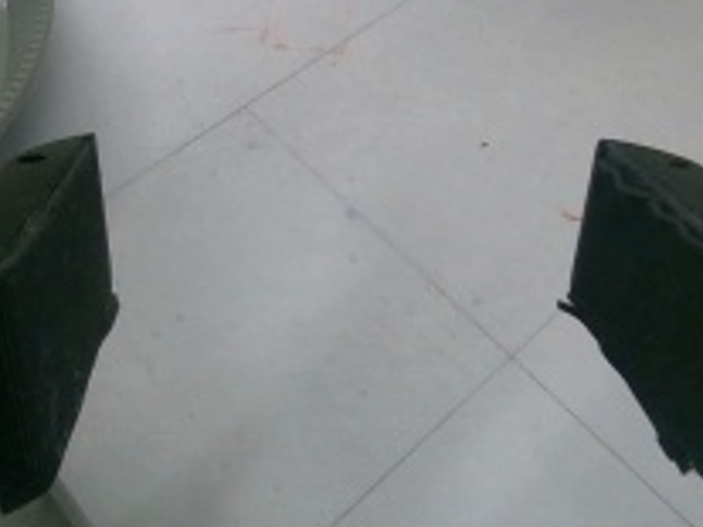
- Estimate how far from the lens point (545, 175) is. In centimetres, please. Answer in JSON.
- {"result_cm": 19.0}
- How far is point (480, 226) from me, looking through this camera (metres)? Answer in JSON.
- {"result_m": 0.181}
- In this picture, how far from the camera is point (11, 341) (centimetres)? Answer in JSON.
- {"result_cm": 7.3}
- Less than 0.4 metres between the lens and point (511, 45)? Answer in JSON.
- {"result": true}
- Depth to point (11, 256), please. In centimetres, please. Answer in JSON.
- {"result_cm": 7.4}
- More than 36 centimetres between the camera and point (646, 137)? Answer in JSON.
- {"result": false}
